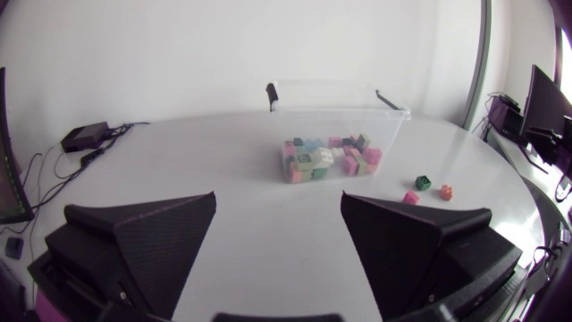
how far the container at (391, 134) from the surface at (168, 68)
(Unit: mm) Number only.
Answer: 702
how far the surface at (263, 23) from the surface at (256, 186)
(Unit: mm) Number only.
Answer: 515
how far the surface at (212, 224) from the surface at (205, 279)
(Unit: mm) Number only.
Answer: 110
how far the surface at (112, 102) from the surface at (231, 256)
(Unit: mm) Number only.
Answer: 754
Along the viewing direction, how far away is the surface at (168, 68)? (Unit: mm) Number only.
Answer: 598
